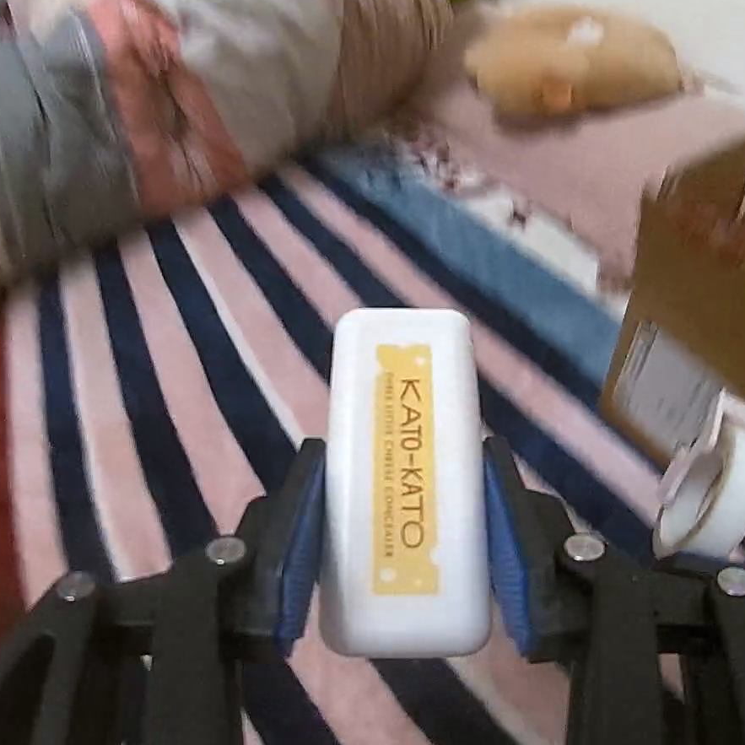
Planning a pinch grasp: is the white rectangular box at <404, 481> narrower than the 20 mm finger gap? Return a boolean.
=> false
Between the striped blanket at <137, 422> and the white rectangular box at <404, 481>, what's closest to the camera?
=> Pretty sure it's the white rectangular box.
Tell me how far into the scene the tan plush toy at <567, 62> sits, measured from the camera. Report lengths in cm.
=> That's 49.3 cm.
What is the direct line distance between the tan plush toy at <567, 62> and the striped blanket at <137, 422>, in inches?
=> About 21.0 in apart.
